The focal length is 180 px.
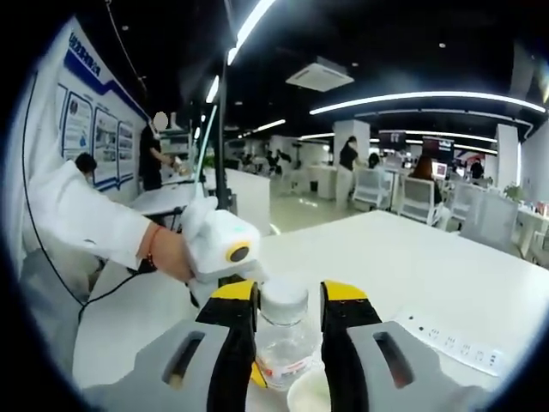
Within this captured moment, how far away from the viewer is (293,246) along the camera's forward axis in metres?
0.53

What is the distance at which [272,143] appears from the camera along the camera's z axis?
521.9cm

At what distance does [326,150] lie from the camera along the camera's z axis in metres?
5.31

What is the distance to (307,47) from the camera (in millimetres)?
1992

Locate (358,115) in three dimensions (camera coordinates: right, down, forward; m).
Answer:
(2.330, -2.690, 5.035)

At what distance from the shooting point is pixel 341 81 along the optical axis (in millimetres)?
2697

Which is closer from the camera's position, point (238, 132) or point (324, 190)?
point (324, 190)

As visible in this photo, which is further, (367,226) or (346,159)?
(346,159)

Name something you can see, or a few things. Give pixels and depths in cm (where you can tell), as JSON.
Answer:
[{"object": "bottle", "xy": [281, 339]}, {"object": "cap", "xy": [285, 299], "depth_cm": 9.7}]

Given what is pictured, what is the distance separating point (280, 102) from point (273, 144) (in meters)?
1.29

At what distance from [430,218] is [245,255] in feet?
7.42

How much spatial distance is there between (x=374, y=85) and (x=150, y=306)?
4321 mm

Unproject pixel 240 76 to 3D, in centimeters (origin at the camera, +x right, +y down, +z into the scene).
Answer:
(-89.8, -247.8, 298.1)

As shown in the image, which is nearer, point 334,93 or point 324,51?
point 324,51

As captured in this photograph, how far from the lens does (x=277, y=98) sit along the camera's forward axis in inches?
165.15

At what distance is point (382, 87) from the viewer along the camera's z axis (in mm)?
2945

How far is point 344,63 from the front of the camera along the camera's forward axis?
2329 millimetres

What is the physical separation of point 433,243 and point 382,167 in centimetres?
233.8
